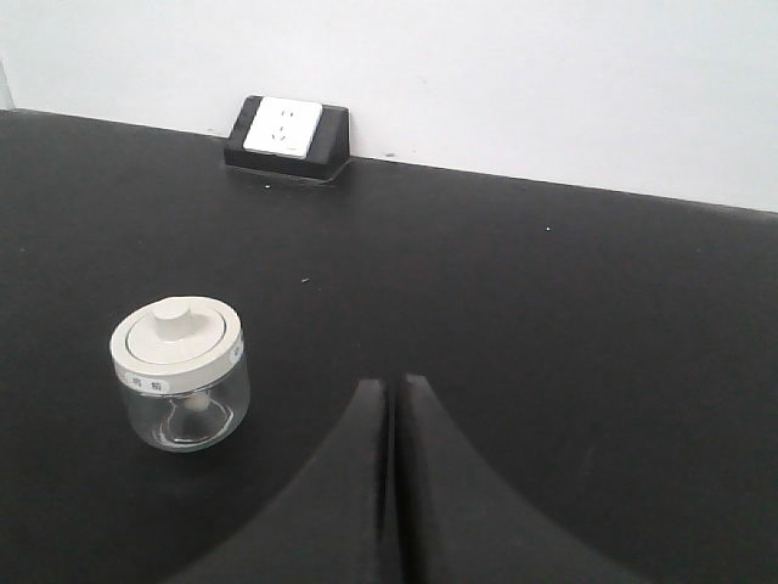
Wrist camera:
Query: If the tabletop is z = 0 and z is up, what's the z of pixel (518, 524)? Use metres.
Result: 0.266
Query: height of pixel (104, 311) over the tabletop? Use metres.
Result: 0.000
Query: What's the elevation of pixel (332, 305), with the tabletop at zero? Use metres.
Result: 0.000
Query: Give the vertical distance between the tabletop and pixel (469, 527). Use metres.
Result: 0.267
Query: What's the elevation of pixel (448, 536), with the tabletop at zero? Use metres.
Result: 0.267
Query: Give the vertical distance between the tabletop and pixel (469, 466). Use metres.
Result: 0.261
